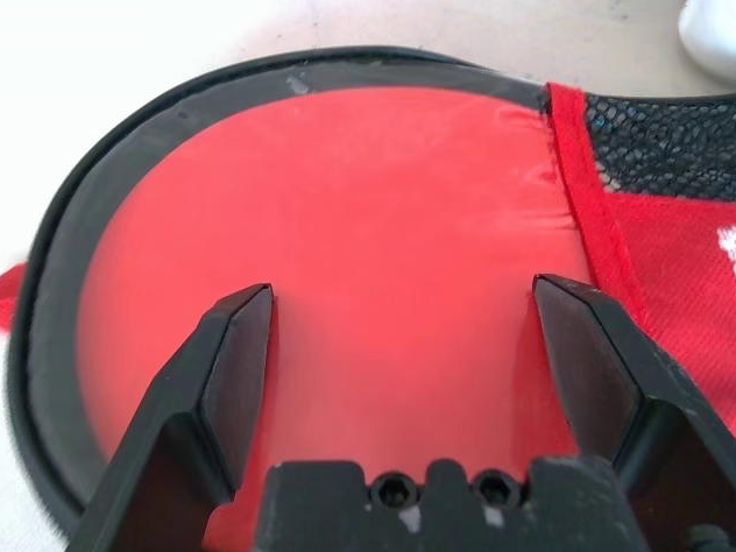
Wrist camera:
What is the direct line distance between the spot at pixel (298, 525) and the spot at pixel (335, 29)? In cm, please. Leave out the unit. 20.2
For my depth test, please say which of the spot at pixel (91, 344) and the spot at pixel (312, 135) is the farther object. spot at pixel (312, 135)
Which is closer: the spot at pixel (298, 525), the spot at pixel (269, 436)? spot at pixel (298, 525)
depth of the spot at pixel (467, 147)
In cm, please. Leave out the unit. 15.2
